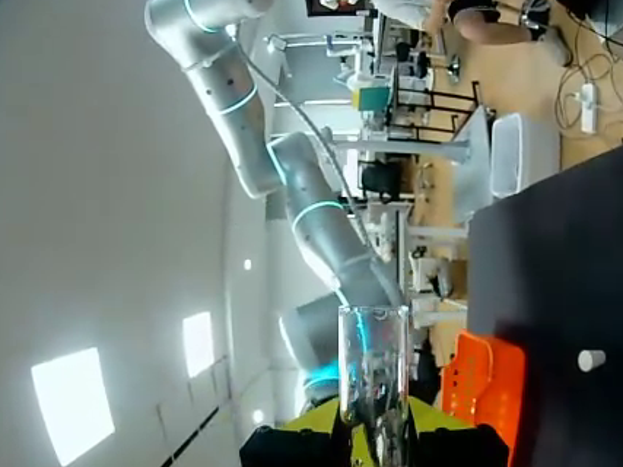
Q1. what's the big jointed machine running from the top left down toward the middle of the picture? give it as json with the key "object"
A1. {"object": "robot arm"}

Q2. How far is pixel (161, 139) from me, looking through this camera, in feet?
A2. 8

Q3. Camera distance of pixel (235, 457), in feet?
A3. 11

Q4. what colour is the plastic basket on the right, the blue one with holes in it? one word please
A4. orange

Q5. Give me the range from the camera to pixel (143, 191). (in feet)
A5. 8

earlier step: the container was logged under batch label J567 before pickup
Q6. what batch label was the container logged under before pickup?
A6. the container was logged under batch label J567.

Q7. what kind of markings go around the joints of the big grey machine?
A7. glowing blue-green rings

